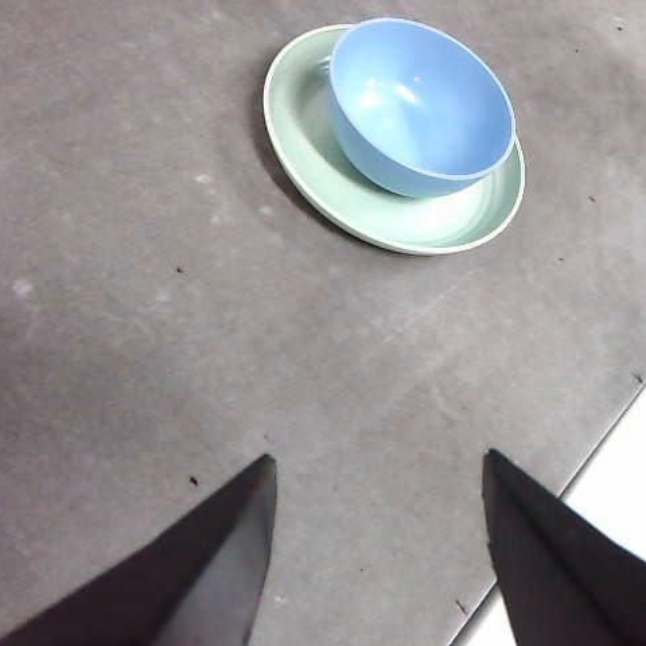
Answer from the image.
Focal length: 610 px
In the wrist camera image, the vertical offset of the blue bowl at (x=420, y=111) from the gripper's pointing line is 0.060 metres up.
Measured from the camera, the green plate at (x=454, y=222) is 0.452 metres away.
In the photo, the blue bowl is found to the right of the gripper.
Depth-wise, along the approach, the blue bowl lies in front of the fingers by 0.394 metres.
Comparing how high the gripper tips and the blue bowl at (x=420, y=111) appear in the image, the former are lower.
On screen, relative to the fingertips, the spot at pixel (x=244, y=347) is higher.
